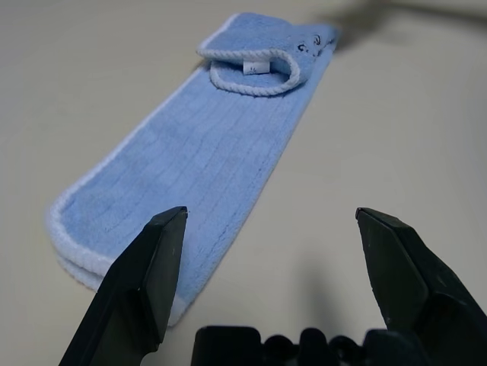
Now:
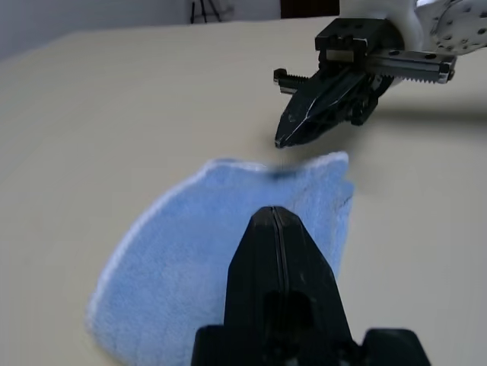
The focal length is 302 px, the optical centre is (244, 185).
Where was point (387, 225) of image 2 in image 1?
[359, 113]
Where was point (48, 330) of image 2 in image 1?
[74, 167]
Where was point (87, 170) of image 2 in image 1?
[97, 60]
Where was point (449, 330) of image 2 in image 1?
[392, 178]
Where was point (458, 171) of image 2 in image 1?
[425, 81]
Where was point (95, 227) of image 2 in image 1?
[108, 102]
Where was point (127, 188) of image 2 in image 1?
[136, 76]
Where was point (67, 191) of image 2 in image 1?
[80, 75]
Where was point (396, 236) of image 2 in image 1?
[365, 121]
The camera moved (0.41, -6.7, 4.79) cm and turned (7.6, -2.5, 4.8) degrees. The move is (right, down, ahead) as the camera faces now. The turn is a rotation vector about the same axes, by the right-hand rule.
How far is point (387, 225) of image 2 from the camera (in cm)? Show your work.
In image 1: (359, 113)
Lens distortion: small
Without the rotation = (359, 113) rotated by (-7.6, 2.5, -4.8) degrees = (367, 144)
Shift in y = 144 - 225 = -81 px
Pixels from centre = 144 - 185 = -41 px
Depth = (focal length × move down - pixels from centre × move ahead) / shift = (302 × (-6.7) - (-41) × 4.79) / (-81) = (-2023.4 - (-196.39)) / (-81) = -1827.01 / (-81) = 22.6 cm
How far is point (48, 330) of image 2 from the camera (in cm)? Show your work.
In image 1: (74, 167)
Lens distortion: small
Without the rotation = (74, 167) rotated by (-7.6, 2.5, -4.8) degrees = (91, 221)
Shift in y = 221 - 330 = -109 px
Pixels from centre = 221 - 185 = 36 px
Depth = (focal length × move down - pixels from centre × move ahead) / shift = (302 × (-6.7) - 36 × 4.79) / (-109) = (-2023.4 - 172.44) / (-109) = -2195.84 / (-109) = 20.1 cm
